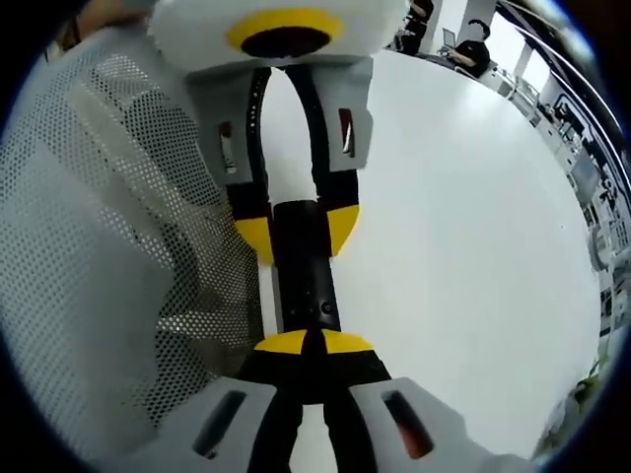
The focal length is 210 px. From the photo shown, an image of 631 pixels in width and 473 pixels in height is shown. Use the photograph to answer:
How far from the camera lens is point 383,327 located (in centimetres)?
14.1

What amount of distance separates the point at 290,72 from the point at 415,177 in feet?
0.581

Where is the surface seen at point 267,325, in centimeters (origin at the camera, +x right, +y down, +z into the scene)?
(-3.3, 6.4, 13.6)

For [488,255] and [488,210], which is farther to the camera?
[488,210]

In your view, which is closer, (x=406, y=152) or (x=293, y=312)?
(x=293, y=312)

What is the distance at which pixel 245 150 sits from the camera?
9.5 cm

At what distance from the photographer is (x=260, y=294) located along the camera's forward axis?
145mm

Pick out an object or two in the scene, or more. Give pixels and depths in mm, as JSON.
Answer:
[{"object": "remote", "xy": [306, 281], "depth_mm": 135}]

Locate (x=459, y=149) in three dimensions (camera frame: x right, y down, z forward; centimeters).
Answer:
(22.1, -13.2, 23.5)

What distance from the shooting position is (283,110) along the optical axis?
0.805ft

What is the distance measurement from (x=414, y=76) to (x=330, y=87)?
49.9 centimetres

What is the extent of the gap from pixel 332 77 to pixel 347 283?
0.137m

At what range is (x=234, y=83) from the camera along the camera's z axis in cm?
6.8

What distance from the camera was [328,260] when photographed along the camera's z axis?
14.9cm

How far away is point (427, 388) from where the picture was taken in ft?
0.384

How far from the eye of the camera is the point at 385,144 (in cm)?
22.3

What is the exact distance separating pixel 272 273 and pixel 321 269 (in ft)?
0.126

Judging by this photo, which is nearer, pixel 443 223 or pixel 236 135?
pixel 236 135
